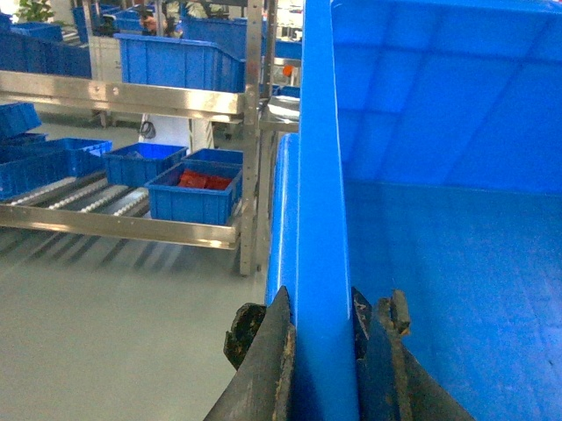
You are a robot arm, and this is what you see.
Checking: how far is the spot at x=515, y=353 from my camera right now (centimeters)? Digits only.
24.2

Could you estimate how far the spot at x=491, y=357 is from the camera (centimeters)? Digits only.
24.0

How far away from the viewer does the spot at x=491, y=50 sit (centimeters)? Digits only.
21.3

Judging from the image, how far is the spot at x=515, y=353 from the spot at x=429, y=250 (centimeters)? Digits only.
9.1

Would you say the spot at x=429, y=250 sits under 50 centimeters away from the camera?
yep

the depth at the spot at x=367, y=84 (centimeters)? Digits only.
23.5

Does the spot at x=544, y=236 appear deeper in the image than the spot at x=370, y=85?
yep

